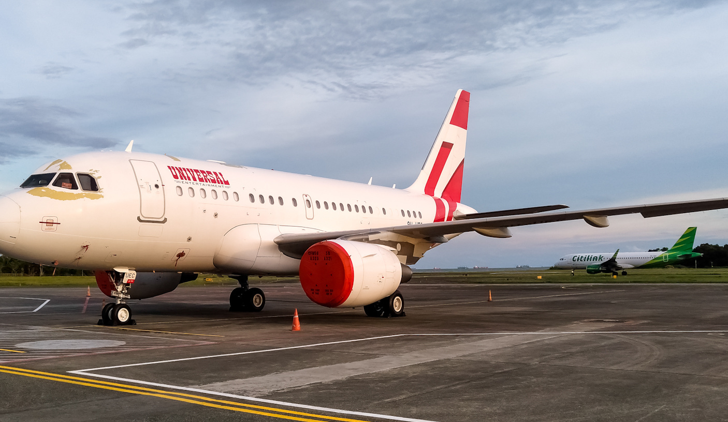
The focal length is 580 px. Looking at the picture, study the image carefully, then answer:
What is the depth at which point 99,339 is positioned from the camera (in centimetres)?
1186

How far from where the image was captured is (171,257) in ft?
50.2

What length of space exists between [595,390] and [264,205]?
12.1 metres

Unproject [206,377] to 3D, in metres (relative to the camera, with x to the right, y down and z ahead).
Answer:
(-2.10, 2.24, 7.77)

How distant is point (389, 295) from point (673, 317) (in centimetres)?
801

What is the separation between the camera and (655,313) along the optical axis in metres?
17.9

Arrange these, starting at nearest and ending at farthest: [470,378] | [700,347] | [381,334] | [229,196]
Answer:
[470,378] → [700,347] → [381,334] → [229,196]

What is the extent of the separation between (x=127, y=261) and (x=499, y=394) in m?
11.0

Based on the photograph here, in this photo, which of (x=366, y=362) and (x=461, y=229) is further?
(x=461, y=229)

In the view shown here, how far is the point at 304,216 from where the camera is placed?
18485 millimetres

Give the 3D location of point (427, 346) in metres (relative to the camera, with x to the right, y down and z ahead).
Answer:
(1.17, 2.50, 10.66)

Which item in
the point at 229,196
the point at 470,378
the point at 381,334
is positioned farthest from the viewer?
the point at 229,196

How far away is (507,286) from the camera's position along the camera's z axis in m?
42.9

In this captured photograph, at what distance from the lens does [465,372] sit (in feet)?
26.3

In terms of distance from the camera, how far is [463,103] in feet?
88.6

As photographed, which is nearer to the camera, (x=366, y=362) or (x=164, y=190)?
(x=366, y=362)

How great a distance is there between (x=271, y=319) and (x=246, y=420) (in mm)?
11768

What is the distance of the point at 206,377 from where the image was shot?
777 cm

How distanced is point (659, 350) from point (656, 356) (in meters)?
0.65

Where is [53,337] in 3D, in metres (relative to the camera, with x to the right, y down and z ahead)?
(-6.59, 2.70, 12.34)

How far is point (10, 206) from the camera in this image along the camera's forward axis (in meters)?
12.6

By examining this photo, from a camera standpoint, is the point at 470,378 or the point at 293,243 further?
the point at 293,243

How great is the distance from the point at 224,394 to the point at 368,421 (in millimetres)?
2088
